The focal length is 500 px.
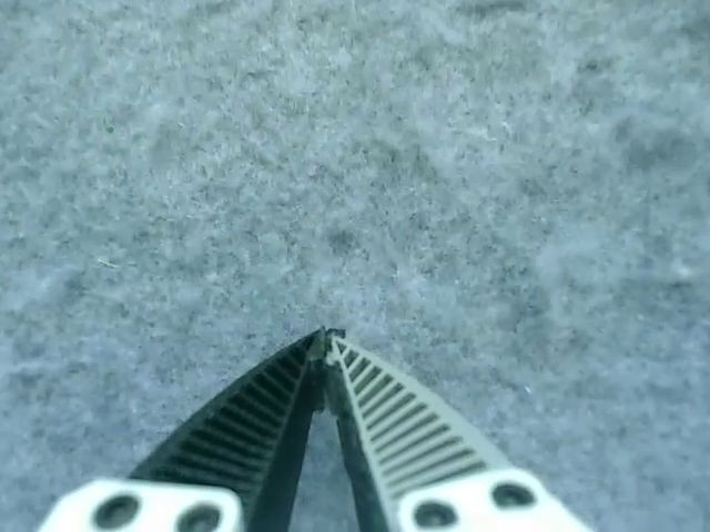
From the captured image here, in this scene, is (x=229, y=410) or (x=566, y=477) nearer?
(x=229, y=410)

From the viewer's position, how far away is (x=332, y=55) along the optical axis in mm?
146

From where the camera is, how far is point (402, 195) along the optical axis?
141 millimetres

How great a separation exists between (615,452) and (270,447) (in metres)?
0.093

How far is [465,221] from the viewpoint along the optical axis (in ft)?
0.456

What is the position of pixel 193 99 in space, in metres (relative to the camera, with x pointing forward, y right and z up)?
(0.147, -0.047, 0.049)

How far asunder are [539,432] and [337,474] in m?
0.054

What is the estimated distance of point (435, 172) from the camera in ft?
0.462

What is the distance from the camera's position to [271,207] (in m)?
0.143

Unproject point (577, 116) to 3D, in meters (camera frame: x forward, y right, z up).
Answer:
(0.140, 0.062, 0.042)

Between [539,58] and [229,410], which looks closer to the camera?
[229,410]

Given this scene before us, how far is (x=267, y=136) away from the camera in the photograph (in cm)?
14.5

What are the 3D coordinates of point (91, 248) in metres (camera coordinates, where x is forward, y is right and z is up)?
(0.145, -0.076, 0.005)

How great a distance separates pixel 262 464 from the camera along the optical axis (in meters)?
0.086

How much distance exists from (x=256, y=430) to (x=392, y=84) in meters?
0.101

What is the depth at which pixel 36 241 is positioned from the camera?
0.146 m

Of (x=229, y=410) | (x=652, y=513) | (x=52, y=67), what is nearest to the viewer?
(x=229, y=410)

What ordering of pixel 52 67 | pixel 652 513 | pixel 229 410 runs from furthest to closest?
pixel 52 67 → pixel 652 513 → pixel 229 410

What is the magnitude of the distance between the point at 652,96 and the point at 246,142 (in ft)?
0.377

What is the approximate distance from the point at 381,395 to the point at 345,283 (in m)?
0.042

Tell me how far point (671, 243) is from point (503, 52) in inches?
2.76

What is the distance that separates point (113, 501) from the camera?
72mm
